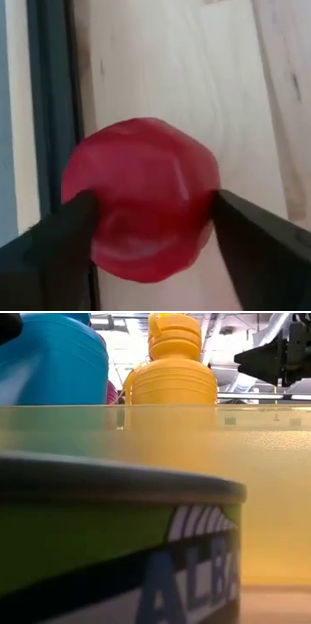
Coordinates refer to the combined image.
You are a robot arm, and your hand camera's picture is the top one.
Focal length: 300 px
- sideways move to the red ball at (139, 199): left 0.3 inches
